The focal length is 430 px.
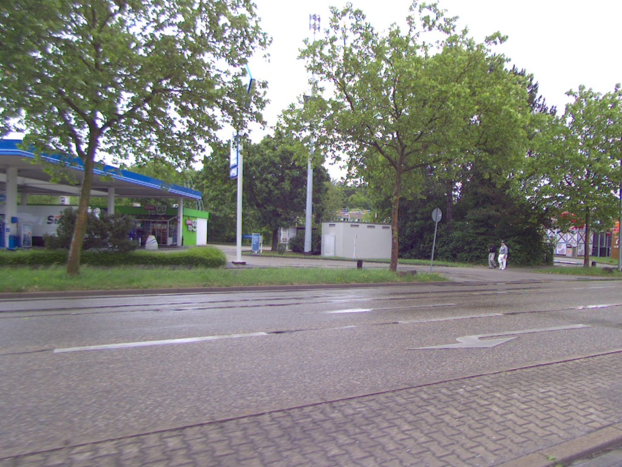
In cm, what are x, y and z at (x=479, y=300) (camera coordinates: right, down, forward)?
(479, 183, 1207)

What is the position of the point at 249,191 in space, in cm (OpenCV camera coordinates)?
(-478, -311, 3351)

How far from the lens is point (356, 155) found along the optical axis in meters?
20.5

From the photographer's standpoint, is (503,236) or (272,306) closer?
(272,306)

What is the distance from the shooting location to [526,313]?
979cm

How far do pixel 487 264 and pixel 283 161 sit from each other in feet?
53.6

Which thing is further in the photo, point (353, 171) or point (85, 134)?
point (353, 171)

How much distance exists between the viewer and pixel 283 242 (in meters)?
33.2

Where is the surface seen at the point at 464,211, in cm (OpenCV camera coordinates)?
(1153, -155, 3190)

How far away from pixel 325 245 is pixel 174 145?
17.2 meters

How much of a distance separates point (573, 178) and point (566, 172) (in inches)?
95.1

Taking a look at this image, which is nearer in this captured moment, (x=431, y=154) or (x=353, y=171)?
(x=431, y=154)

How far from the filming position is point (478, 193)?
3311 cm

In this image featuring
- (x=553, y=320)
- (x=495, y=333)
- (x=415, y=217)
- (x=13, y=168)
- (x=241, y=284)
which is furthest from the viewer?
(x=415, y=217)

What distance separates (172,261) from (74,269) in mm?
5696

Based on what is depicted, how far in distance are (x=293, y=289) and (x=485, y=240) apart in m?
21.1

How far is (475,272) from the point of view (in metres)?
22.7

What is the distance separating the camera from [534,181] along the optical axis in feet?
89.5

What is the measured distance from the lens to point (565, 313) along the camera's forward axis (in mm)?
10044

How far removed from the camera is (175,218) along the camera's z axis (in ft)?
130

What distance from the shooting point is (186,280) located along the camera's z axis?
13870mm

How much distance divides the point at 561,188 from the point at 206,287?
2347 centimetres

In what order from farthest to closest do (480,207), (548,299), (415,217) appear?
(415,217) > (480,207) > (548,299)
